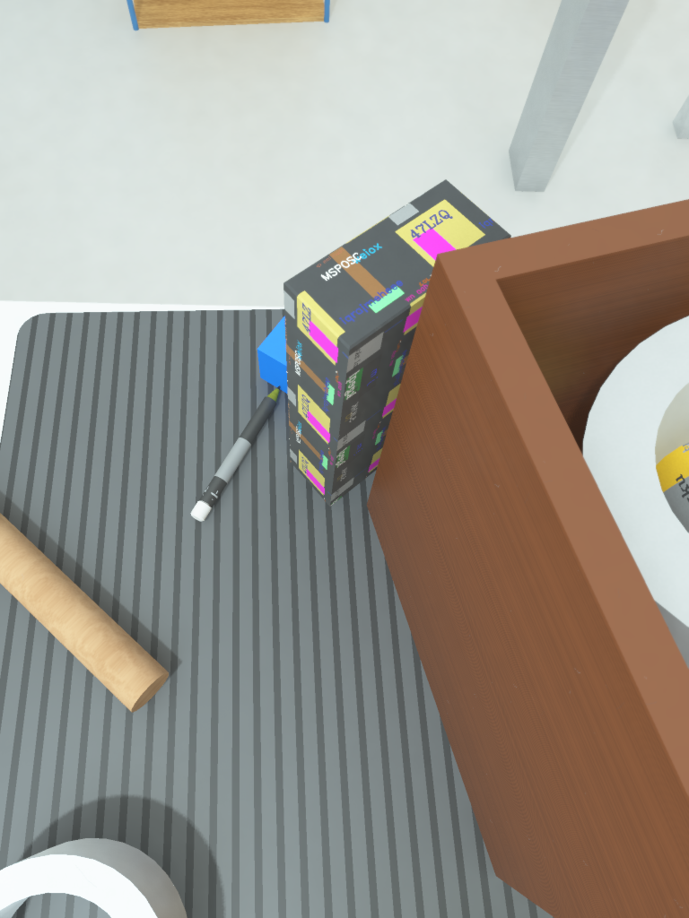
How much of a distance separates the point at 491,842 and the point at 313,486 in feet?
0.669

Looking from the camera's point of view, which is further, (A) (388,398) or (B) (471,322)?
(A) (388,398)

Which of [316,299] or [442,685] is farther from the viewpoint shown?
[442,685]

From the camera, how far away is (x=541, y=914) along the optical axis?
0.311 m

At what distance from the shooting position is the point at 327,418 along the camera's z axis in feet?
0.961

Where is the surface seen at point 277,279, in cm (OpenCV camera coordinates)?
(-14.8, -39.9, 143.5)

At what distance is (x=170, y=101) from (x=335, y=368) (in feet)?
5.535

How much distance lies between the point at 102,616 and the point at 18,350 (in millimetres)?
191

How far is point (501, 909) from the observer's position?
311 millimetres

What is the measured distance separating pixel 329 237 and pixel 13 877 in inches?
55.39

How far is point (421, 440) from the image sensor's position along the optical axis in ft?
0.816

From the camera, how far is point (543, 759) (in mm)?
211

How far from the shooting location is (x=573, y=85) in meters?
1.324

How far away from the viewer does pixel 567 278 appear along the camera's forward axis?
196 mm

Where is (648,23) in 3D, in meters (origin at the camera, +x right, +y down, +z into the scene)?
(0.879, -1.261, 1.874)

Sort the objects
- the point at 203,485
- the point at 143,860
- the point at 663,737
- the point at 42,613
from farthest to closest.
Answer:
the point at 203,485, the point at 42,613, the point at 143,860, the point at 663,737

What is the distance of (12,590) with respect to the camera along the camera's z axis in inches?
13.25
